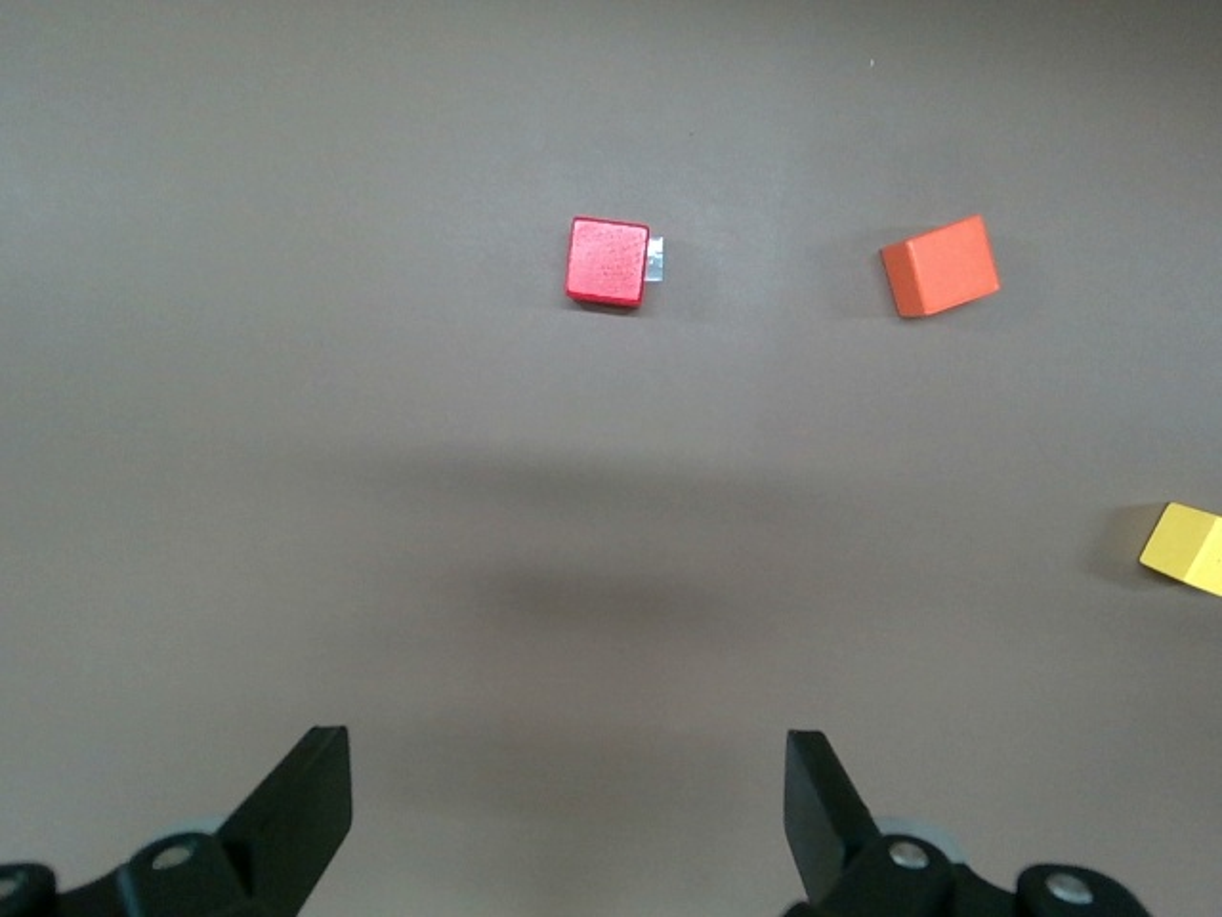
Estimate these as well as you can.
> The yellow cube at pixel (1186, 543): which way does the red block at pixel (608, 249) have to move to get there, right or left?
right
> Assuming the red block at pixel (608, 249) stays put, should the yellow cube at pixel (1186, 543) be carried down or up in the picture to reach it?
up
> Given the location of the orange cube at pixel (940, 268), what camera-frame translation (left/right, up/down, forward/back) would bring the yellow cube at pixel (1186, 543) to it? Use centimetres.
18.8 cm left, 17.8 cm up, 4.0 cm back
> Does the red block at pixel (608, 249) measure narrower than 8 cm?
yes
